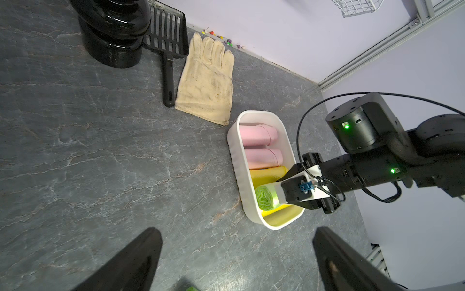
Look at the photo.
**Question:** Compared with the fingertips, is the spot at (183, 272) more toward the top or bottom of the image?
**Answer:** Bottom.

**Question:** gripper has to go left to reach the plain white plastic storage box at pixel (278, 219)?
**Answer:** Nope.

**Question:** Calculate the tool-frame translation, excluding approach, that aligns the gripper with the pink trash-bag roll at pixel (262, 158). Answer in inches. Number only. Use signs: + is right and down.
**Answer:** (2.6, 4.5)

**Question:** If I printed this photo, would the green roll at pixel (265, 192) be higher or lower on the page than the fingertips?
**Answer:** Higher.

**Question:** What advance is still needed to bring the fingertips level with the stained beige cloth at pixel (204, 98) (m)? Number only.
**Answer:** 0.336

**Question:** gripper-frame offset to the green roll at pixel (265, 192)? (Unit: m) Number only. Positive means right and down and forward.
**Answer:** (0.061, 0.133, 0.179)

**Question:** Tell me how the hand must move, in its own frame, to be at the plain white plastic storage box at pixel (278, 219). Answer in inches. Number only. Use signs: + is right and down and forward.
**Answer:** (3.8, 8.2, 7.2)

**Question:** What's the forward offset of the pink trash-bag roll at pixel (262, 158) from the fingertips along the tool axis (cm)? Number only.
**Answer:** 26.9

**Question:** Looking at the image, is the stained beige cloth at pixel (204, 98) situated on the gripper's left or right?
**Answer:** left

